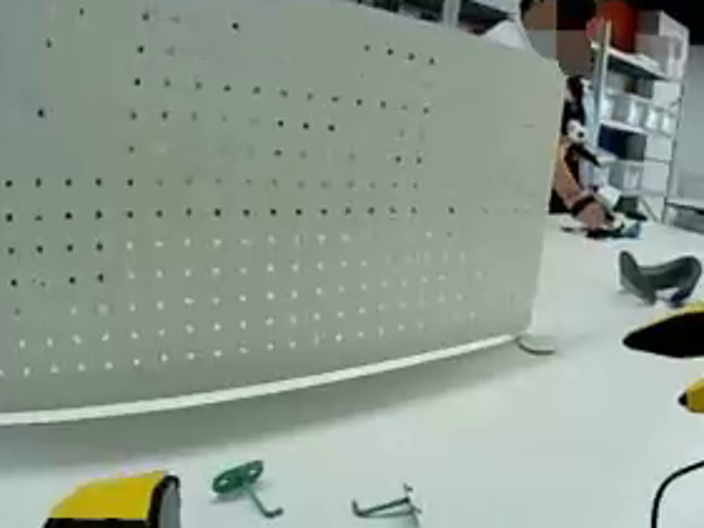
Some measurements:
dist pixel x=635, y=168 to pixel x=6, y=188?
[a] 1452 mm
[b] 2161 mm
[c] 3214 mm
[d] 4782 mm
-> d
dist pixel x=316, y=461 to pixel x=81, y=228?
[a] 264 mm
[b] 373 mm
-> a
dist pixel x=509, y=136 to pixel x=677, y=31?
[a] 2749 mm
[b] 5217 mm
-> b
